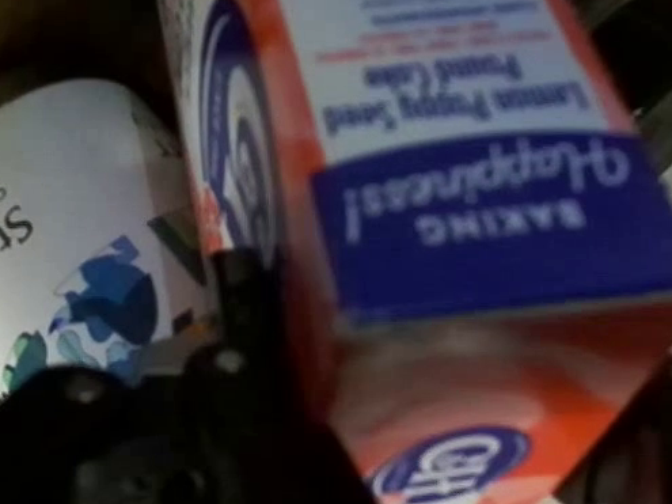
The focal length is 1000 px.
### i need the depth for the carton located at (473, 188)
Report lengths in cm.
10.9 centimetres

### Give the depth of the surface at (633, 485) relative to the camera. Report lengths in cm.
10.2 centimetres

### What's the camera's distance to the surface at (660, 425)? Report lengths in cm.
11.6 centimetres

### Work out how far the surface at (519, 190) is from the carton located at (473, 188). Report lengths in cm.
0.5 centimetres

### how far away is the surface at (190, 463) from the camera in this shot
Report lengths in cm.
11.3 centimetres

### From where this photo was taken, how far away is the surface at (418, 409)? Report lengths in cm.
11.9 centimetres

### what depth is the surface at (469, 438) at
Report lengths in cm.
12.9 centimetres

